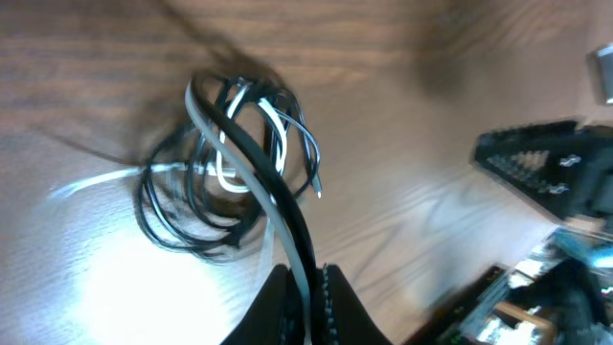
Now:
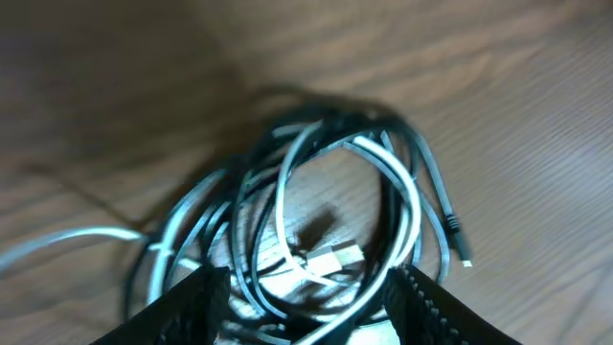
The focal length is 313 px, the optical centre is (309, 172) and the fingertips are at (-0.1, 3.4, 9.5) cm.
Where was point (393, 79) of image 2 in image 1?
[282, 60]
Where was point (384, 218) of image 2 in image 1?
[266, 146]
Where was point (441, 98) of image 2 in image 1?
[311, 84]
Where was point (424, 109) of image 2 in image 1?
[299, 88]
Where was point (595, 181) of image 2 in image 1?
[394, 171]
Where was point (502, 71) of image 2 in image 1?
[349, 82]
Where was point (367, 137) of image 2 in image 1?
[267, 99]
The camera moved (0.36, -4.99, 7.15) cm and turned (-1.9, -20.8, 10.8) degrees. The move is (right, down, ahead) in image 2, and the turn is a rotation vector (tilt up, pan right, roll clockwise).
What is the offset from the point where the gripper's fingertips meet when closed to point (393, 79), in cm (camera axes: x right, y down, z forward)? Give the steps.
Same point in image 1: (282, 60)
Lens distortion: small
Corrected for the turn = (282, 60) rotated by (1.9, 20.8, -10.8) degrees = (375, 42)
Shift in y = 42 - 79 = -37 px
Pixels from centre = 42 - 172 = -130 px
Depth = (focal length × move down - pixels from centre × move ahead) / shift = (313 × (-4.99) - (-130) × 7.15) / (-37) = (-1561.87 - (-929.5)) / (-37) = -632.37 / (-37) = 17.1 cm
Right of the camera = (x - centre x) × depth / focal length = (393 - 309) × 17.1 / 313 = 4.6 cm
Down from the camera = (y - centre y) × depth / focal length = (79 - 172) × 17.1 / 313 = -5.1 cm
Offset = (right, down, depth) - fingertips = (4.6, -5.1, 17.1) - (-0.1, 3.4, 9.5) = (4.7, -8.5, 7.6) cm
Between the fingers? no
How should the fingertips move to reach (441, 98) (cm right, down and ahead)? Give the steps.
Same point in image 1: (311, 84)
Lens distortion: small
Corrected for the turn = (311, 84) rotated by (1.9, 20.8, -10.8) degrees = (411, 57)
Shift in y = 57 - 98 = -41 px
Pixels from centre = 57 - 172 = -115 px
Depth = (focal length × move down - pixels from centre × move ahead) / shift = (313 × (-4.99) - (-115) × 7.15) / (-41) = (-1561.87 - (-822.25)) / (-41) = -739.62 / (-41) = 18.0 cm
Right of the camera = (x - centre x) × depth / focal length = (441 - 309) × 18.0 / 313 = 7.6 cm
Down from the camera = (y - centre y) × depth / focal length = (98 - 172) × 18.0 / 313 = -4.3 cm
Offset = (right, down, depth) - fingertips = (7.6, -4.3, 18.0) - (-0.1, 3.4, 9.5) = (7.7, -7.7, 8.5) cm
Between the fingers? no
